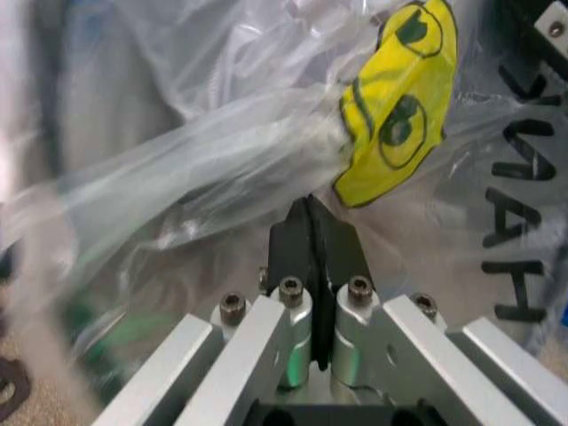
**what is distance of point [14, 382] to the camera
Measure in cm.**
Depth: 34.9 cm.

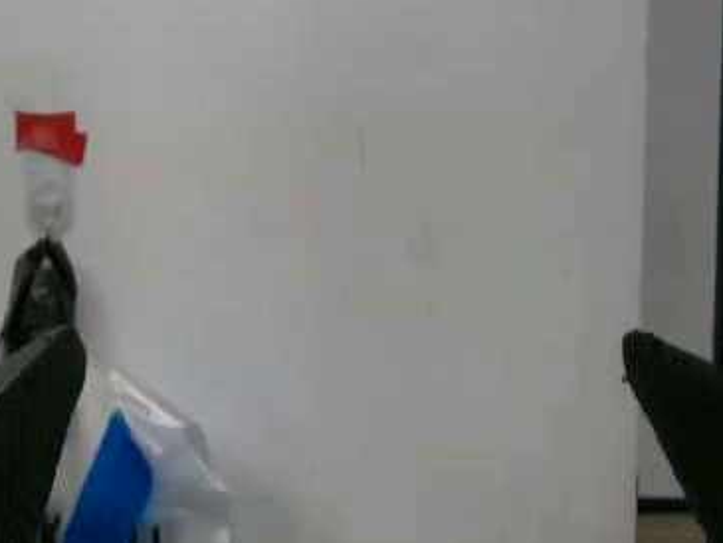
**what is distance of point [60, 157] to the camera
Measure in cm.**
Depth: 51.5 cm.

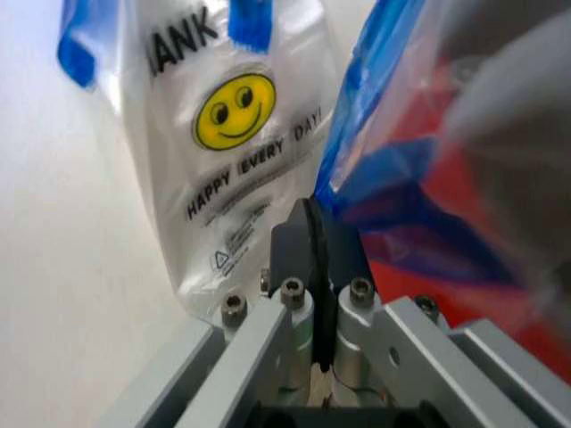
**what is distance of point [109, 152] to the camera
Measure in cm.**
Depth: 31.8 cm.

